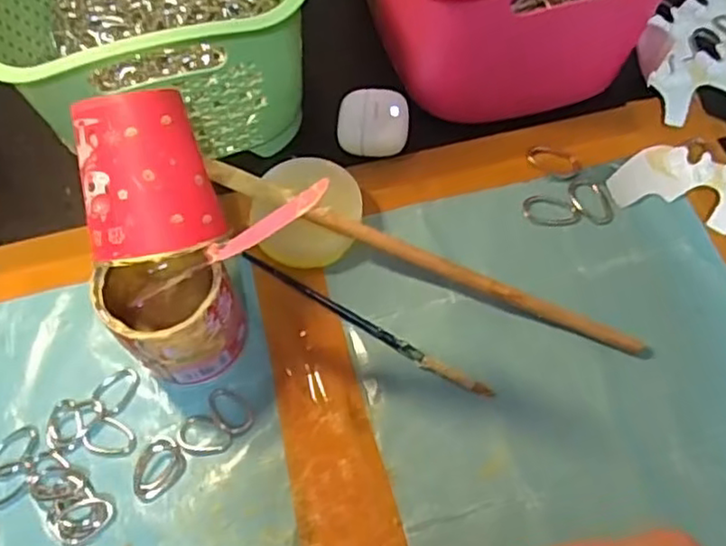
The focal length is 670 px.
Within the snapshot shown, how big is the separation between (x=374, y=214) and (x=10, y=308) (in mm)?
229

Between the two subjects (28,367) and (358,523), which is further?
(28,367)

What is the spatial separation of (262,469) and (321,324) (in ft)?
0.287

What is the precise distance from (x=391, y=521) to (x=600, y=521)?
103 millimetres

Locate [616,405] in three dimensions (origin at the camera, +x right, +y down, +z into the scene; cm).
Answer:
(13.4, 7.0, 35.5)

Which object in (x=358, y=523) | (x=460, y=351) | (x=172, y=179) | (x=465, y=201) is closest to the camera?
(x=172, y=179)

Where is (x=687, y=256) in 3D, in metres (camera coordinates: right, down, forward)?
(0.196, -0.010, 0.403)

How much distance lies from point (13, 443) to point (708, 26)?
21.03 inches

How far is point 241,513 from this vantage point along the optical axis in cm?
34.2

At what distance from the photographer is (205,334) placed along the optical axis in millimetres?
332

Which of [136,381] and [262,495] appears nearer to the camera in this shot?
[262,495]

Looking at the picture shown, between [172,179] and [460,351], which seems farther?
[460,351]

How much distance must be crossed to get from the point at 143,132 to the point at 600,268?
269 mm

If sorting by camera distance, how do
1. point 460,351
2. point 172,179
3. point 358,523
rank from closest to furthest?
point 172,179, point 358,523, point 460,351

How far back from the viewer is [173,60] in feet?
1.136

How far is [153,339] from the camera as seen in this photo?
31.6 centimetres

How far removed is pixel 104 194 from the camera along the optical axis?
305 millimetres

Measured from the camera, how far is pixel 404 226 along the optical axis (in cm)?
42.0

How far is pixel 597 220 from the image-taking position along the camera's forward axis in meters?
0.420

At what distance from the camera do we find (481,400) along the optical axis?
365 millimetres

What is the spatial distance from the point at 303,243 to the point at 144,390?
0.124 metres

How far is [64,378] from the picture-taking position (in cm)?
38.2

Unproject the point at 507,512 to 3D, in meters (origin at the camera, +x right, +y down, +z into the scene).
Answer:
(0.073, 0.121, 0.338)
